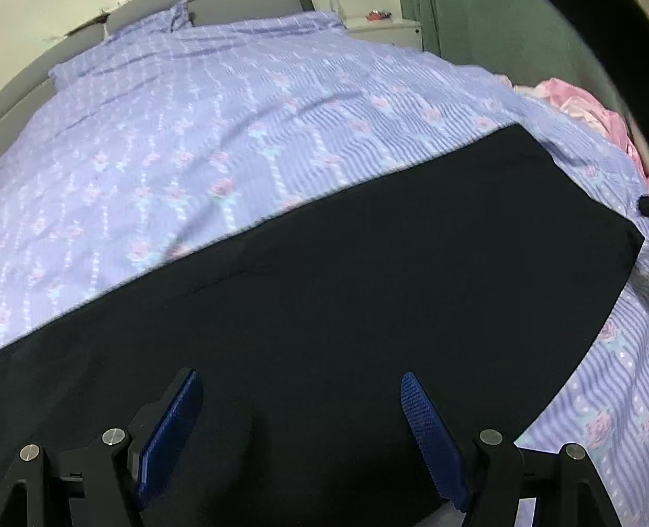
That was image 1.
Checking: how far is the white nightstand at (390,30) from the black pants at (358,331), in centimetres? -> About 169.5 centimeters.
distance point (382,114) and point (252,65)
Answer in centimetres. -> About 42.2 centimeters.
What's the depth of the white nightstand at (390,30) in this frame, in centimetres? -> About 128.8 centimeters.
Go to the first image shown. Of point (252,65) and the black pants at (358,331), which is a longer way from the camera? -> Point (252,65).
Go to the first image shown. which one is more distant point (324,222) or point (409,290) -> Point (324,222).
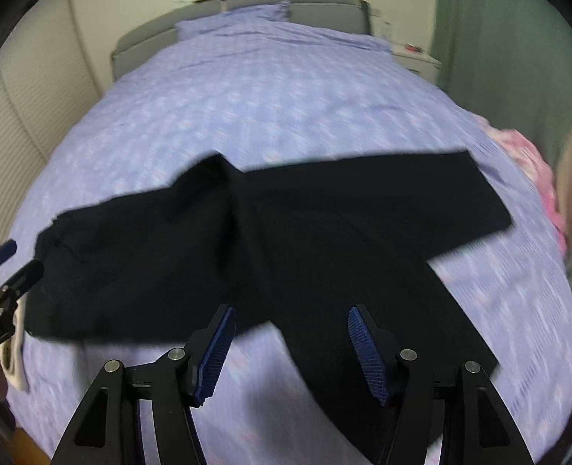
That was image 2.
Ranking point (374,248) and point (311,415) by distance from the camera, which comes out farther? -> Point (374,248).
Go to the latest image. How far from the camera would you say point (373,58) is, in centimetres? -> About 71.5 centimeters.
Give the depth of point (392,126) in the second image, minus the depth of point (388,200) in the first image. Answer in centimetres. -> 16.1 centimeters.
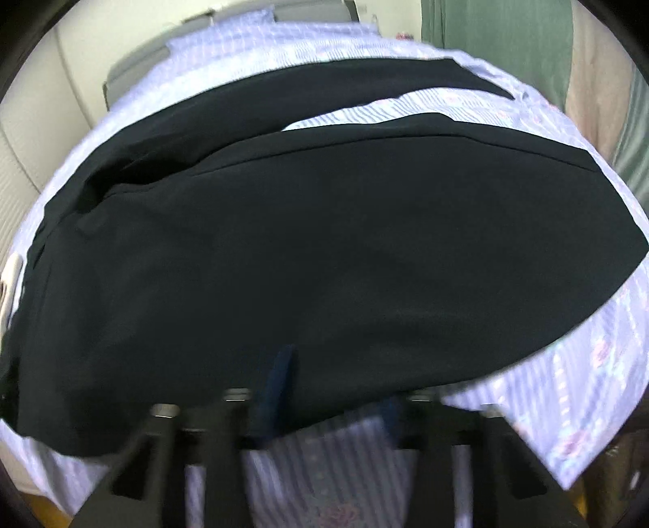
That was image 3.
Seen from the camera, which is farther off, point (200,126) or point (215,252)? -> Point (200,126).
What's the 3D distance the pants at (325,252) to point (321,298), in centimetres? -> About 2.6 centimeters.
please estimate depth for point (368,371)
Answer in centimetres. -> About 10.8 centimeters.
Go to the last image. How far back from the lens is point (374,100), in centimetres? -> About 21.7 centimeters.
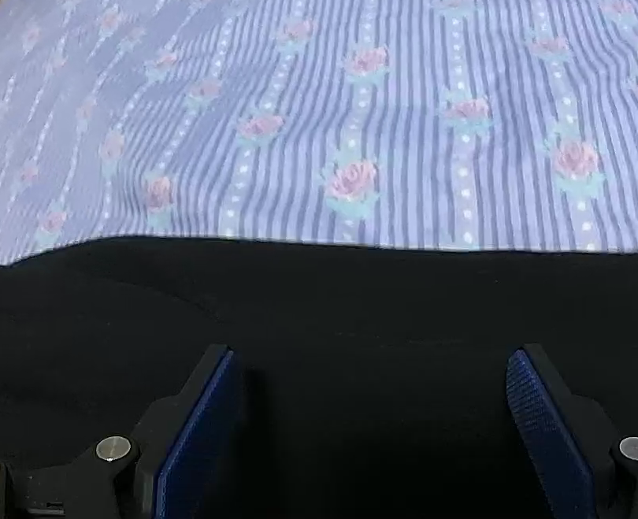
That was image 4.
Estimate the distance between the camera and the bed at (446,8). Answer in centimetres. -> About 24.8 centimeters.
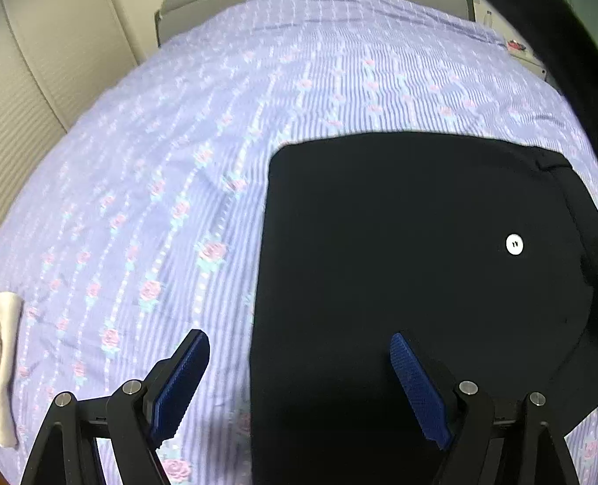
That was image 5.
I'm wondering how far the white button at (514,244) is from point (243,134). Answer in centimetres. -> About 29.5 centimeters.
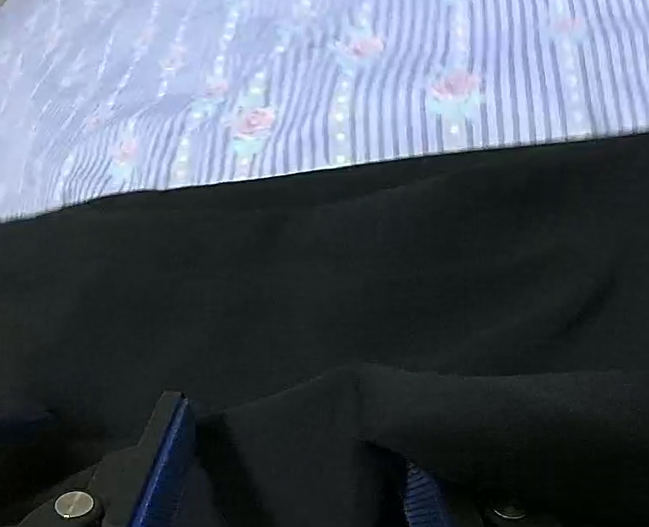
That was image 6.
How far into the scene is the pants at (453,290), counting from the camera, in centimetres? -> About 16.3 centimeters.
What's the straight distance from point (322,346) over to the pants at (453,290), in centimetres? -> About 4.8 centimeters.
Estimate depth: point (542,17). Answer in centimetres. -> About 20.2 centimeters.
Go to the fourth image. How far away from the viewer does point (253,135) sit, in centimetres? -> About 23.9 centimeters.
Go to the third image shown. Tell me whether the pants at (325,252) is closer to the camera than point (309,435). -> No.
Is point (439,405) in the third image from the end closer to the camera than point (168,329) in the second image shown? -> Yes.
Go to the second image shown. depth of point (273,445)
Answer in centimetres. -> About 15.4 centimeters.
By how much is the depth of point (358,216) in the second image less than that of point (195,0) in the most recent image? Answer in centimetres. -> 7.6 centimeters.
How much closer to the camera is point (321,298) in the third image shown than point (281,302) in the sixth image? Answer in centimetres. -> 6.1 centimeters.
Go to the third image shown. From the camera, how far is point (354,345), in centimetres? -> About 11.5 centimeters.
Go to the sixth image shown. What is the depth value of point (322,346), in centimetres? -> About 17.6 centimeters.
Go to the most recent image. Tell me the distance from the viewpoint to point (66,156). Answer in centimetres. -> About 33.4 centimeters.
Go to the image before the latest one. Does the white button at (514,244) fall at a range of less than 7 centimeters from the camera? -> No.
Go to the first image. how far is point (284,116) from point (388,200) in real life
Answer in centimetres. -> About 19.3 centimeters.
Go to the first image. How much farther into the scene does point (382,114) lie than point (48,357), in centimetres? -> About 16.2 centimeters.
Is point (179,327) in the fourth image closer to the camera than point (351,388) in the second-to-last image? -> No.
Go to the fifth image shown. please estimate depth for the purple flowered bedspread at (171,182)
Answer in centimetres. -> About 26.8 centimeters.
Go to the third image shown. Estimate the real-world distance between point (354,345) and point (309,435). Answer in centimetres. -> About 4.9 centimeters.
